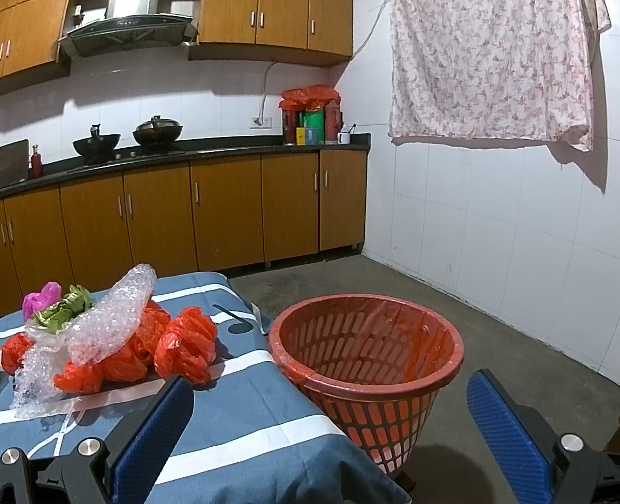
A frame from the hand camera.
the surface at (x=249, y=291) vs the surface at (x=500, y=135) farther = The surface at (x=249, y=291).
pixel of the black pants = Not in view.
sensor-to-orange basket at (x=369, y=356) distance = 2.0 ft.
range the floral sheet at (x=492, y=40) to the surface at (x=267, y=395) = 5.4 ft.
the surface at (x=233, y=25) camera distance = 5.6 ft.
